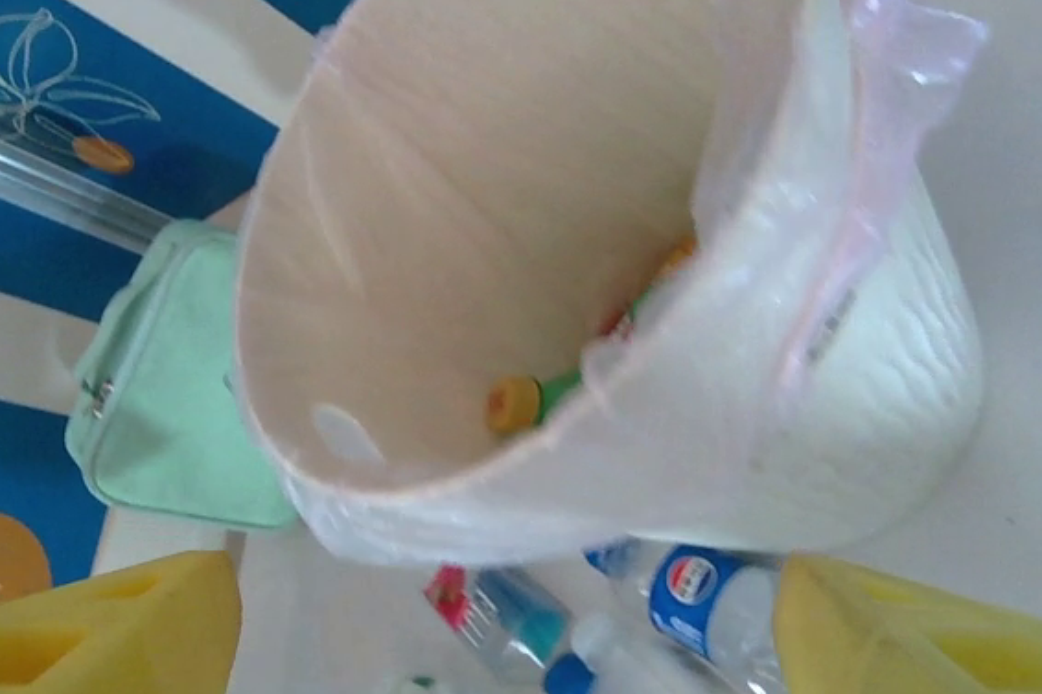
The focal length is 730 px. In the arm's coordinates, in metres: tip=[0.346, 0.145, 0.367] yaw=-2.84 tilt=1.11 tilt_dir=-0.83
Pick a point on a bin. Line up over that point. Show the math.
Bin: at (869, 405)
Where the gripper would land: (1008, 674)
Error right in the picture ≈ 0.005 m (measured parallel to the ground, though from here the point appears left of the landing spot)
Error up in the picture ≈ 0.082 m
Picture right, in the arm's axes = (cos(yaw), sin(yaw)) = (cos(-2.84), sin(-2.84)) = (-0.955, -0.297)
Picture up, in the arm's axes = (-sin(yaw), cos(yaw)) = (0.297, -0.955)
Move = error right × picture right + error up × picture up = 0.005 × (-0.955, -0.297) + 0.082 × (0.297, -0.955) = (0.020, -0.080) m
New position = tip + move = (0.346, 0.145) + (0.020, -0.080) = (0.366, 0.065) m
Distance to move = √(0.020² + (-0.080)²) = 0.082 m
Lined up before moving (within 0.02 m)? 0.082 ≥ 0.02, so no
